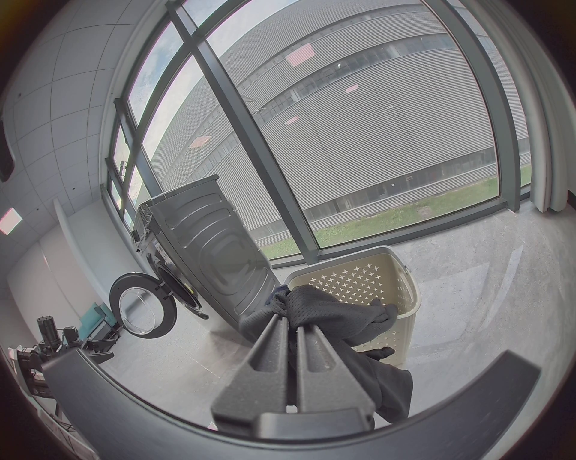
**Question:** Estimate the distance from the camera to the spot at pixel (349, 281). Tell me briefly.
**Answer:** 51.1 cm from the camera.

**Question:** Say which is nearer to the lens: the spot at pixel (415, 262) or the spot at pixel (355, 200). Answer in a sentence.
**Answer:** The spot at pixel (415, 262) is nearer.

**Question:** Depth reading at the spot at pixel (298, 266)? Tell me briefly.
**Answer:** Maybe 121.6 cm.

**Question:** Depth to the spot at pixel (176, 163), please. Tell me briefly.
**Answer:** About 128.3 cm.

**Question:** how far the spot at pixel (298, 266) from the spot at pixel (409, 117)
Tell me briefly.
**Answer:** Approximately 123.4 cm.

**Question:** What is the distance between the camera and the spot at pixel (409, 117)? Answer in a sentence.
**Answer:** That's 58.5 cm.

**Question:** How far is the spot at pixel (281, 235) to the spot at pixel (176, 163)? Tell me briefly.
**Answer:** Somewhere around 127.9 cm.

